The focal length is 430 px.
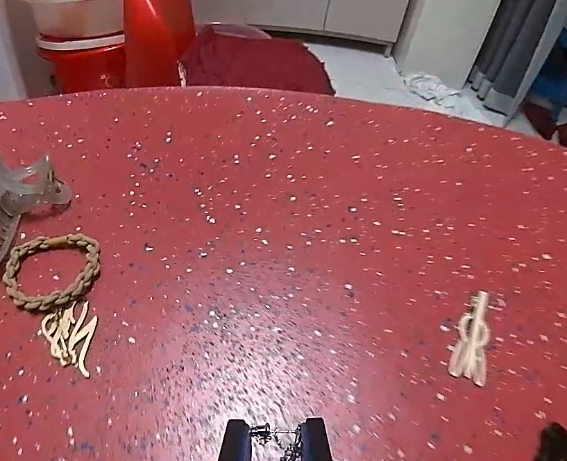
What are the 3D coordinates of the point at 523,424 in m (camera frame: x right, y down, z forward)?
(0.131, 0.097, 0.187)

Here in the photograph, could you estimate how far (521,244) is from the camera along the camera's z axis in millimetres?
271

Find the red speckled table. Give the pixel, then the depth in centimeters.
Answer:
[272, 209], 25.6 centimeters

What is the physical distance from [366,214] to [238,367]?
4.99 inches

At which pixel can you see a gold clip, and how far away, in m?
(71, 333), 0.190 m

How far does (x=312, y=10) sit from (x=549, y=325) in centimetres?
149.1

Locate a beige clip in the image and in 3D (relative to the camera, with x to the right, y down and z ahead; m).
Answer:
(469,337), at (0.103, 0.055, 0.215)

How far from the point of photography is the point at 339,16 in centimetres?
145.7

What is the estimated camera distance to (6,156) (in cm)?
27.3

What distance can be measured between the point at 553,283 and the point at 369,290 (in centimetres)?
14.2

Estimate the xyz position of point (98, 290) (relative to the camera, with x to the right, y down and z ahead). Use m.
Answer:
(-0.096, 0.028, 0.207)

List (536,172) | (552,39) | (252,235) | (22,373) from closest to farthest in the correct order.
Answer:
(22,373)
(252,235)
(536,172)
(552,39)

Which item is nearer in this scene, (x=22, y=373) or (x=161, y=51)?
(x=22, y=373)

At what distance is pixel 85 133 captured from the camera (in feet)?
0.951

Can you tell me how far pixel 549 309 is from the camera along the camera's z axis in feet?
0.782

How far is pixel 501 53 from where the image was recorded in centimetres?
132.9

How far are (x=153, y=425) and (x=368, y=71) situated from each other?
60.69 inches

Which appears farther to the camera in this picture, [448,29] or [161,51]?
[448,29]

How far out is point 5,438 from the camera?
151 millimetres

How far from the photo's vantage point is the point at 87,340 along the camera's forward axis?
0.187 metres

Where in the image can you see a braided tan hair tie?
[50,271]
